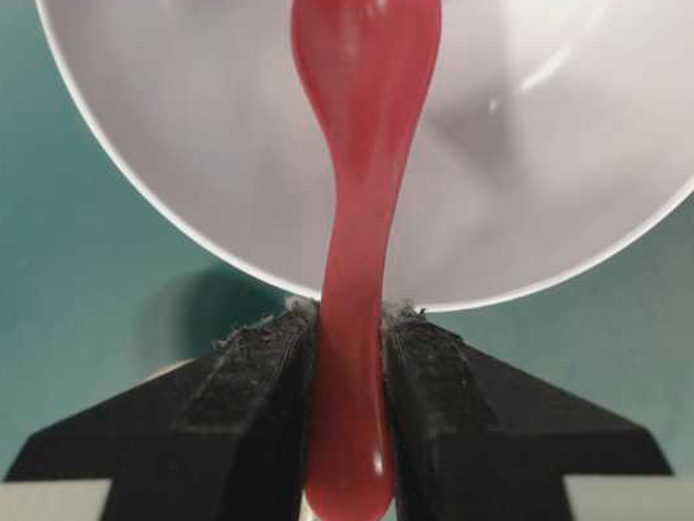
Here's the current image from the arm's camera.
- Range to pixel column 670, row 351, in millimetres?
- I'd say 251 millimetres.
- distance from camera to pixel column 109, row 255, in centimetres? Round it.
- It's roughly 28 centimetres from the lens.
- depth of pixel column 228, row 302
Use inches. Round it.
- Estimated at 11 inches.
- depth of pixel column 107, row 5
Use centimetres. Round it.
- Depth: 18 centimetres.
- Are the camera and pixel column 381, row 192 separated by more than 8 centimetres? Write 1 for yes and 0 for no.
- 1
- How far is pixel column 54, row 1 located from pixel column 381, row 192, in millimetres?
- Looks like 77 millimetres.
